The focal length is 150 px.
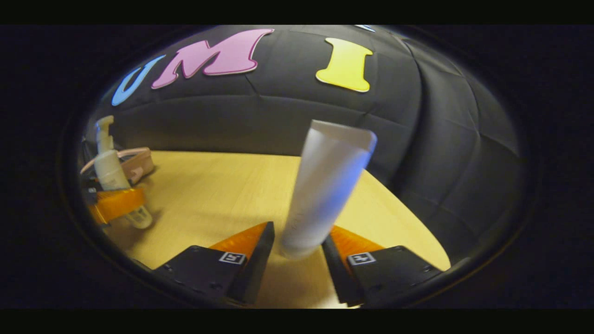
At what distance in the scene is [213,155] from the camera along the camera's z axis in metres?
0.388

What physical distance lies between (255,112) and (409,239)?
470mm

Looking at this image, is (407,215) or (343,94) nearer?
(407,215)

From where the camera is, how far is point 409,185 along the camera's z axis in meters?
0.479

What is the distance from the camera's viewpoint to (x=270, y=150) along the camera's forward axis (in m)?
0.443

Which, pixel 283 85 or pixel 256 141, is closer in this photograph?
pixel 283 85

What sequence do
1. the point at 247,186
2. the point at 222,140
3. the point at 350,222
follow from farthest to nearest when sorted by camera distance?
the point at 222,140 > the point at 247,186 > the point at 350,222

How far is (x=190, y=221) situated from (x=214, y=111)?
13.01 inches

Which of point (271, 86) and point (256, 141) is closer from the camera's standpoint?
point (271, 86)

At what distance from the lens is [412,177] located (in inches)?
18.38

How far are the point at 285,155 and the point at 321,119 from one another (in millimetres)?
167

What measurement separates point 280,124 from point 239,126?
0.388 feet

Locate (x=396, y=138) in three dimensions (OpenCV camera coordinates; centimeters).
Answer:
(36.2, -13.6, 44.2)

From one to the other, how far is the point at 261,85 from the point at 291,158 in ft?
0.825

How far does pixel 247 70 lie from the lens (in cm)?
27.5

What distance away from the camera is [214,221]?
17.4cm

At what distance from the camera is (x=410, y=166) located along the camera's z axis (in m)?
0.474

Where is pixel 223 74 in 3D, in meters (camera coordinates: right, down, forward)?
(-0.193, -0.284, 0.267)

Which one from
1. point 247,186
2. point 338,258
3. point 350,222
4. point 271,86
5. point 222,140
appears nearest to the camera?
point 338,258

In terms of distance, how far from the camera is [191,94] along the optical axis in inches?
11.04

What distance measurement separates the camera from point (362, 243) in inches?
3.74

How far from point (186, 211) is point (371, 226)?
11.58 inches

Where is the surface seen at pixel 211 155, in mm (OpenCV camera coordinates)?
(-261, -53, 390)
